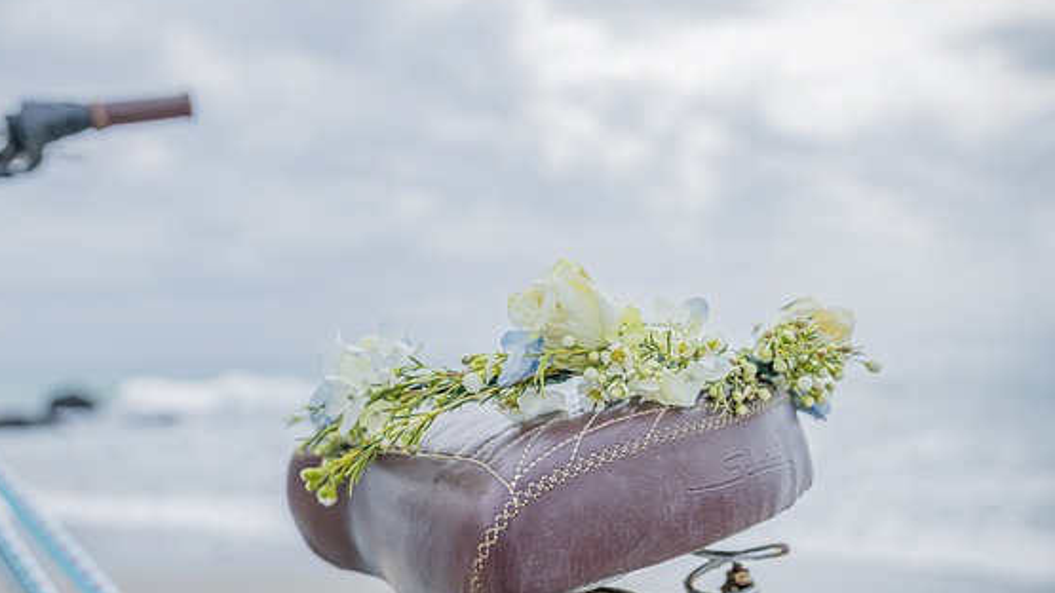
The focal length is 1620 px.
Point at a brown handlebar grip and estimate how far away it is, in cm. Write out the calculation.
Location: (139, 111)
Opposite edges: (92, 116), (192, 105)
Apparent size = sqrt((192 - 92)**2 + (116 - 105)**2) = 101 px
Actual size ~ 7.4 cm
Distance = focal length * actual size / apparent size = 1620 * 7.4 / 101 = 118.7 cm
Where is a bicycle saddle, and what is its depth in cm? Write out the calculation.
Location: (554, 504)
Opposite edges: (314, 550), (808, 455)
Apparent size = sqrt((808 - 314)**2 + (550 - 455)**2) = 503 px
Actual size ~ 21.9 cm
Distance = focal length * actual size / apparent size = 1620 * 21.9 / 503 = 70.5 cm
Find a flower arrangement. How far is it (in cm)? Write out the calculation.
Location: (569, 369)
Opposite edges: (312, 403), (848, 329)
Apparent size = sqrt((848 - 312)**2 + (403 - 329)**2) = 541 px
Actual size ~ 25.1 cm
Distance = focal length * actual size / apparent size = 1620 * 25.1 / 541 = 75.2 cm
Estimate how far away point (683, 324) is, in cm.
75.2
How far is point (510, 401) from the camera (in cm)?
74.4
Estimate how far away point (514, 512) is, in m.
0.680
